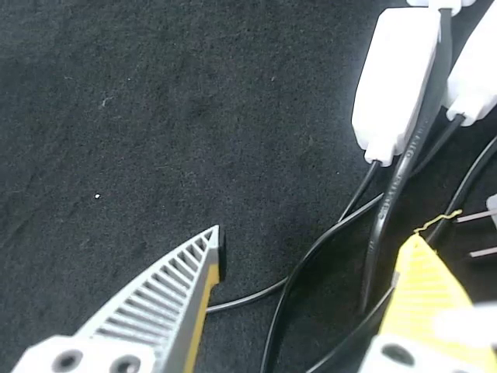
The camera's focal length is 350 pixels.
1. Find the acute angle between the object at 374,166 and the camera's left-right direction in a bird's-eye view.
57°
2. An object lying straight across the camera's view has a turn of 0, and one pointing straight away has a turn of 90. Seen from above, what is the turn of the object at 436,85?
69°
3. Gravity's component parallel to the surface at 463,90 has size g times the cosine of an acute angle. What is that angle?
38°
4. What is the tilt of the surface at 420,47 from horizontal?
2°
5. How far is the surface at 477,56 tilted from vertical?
70°
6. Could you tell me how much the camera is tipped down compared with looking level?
72°
